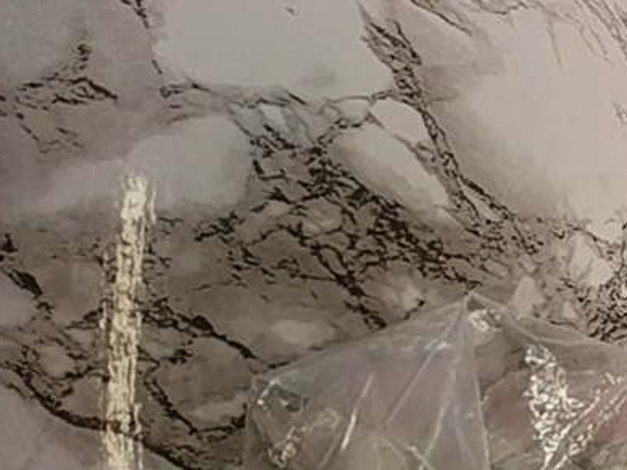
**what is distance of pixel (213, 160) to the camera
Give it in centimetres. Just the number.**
10.3

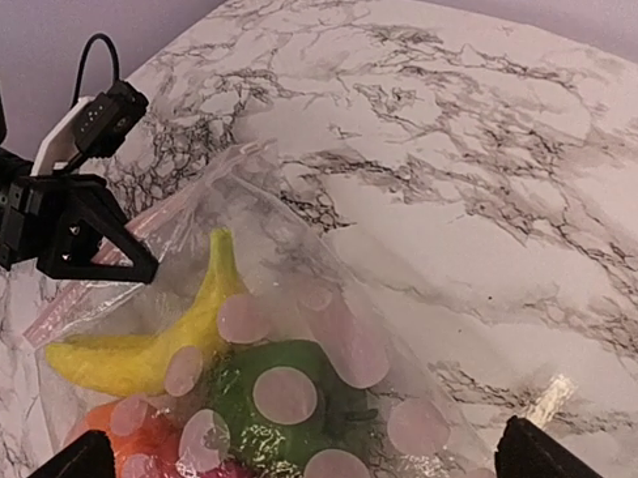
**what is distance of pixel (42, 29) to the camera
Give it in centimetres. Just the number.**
56.8

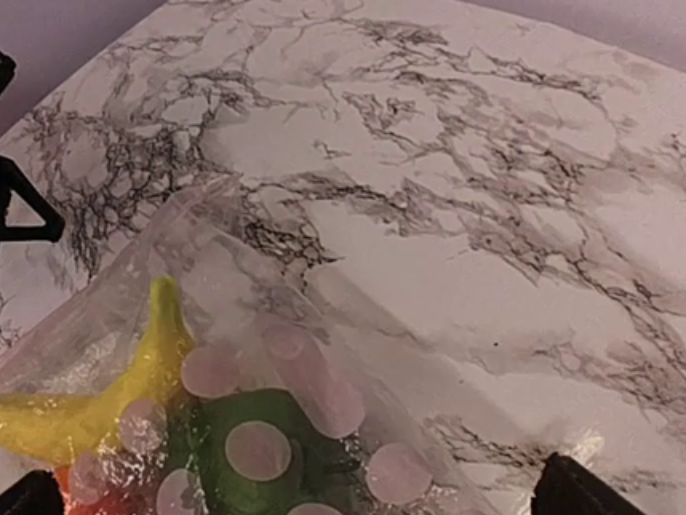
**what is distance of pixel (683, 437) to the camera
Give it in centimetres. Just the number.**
22.4

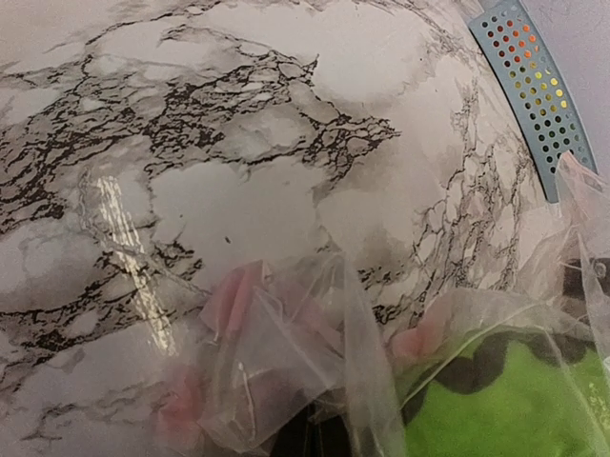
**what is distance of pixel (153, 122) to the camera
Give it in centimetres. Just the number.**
8.6

